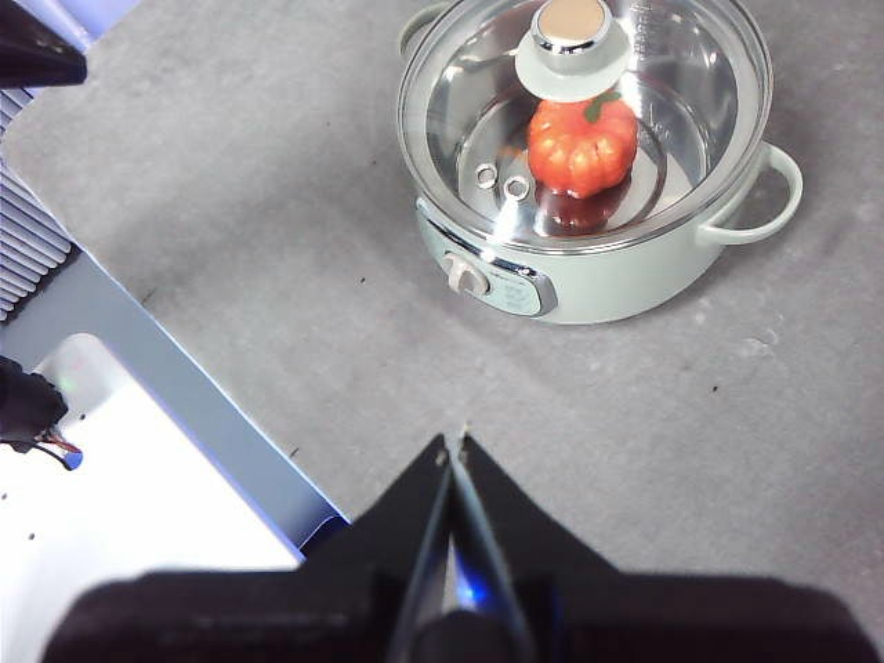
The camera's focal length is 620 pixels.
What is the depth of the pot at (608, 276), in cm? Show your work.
Actual size ~ 24.3 cm
Edges: (405, 162), (797, 162)
Size in pixels = 797 - 405 = 392 px
Depth = focal length * actual size / size in pixels = 620 * 24.3 / 392 = 38.4 cm
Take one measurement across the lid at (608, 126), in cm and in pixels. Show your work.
Actual size ~ 23.0 cm
Edges: (399, 126), (764, 126)
Size in pixels = 764 - 399 = 365 px
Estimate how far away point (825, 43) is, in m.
0.541
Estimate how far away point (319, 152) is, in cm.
60.9
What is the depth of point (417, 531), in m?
0.088
